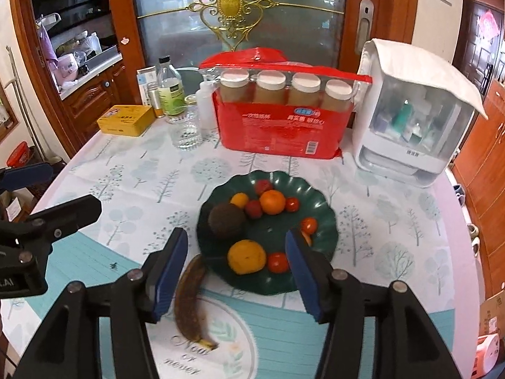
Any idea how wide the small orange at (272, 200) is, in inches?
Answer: About 1.8 inches.
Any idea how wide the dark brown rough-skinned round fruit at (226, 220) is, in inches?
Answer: About 2.2 inches.
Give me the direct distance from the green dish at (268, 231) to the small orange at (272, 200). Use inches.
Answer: About 2.1 inches.
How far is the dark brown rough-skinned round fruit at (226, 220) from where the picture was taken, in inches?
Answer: The depth is 12.9 inches.
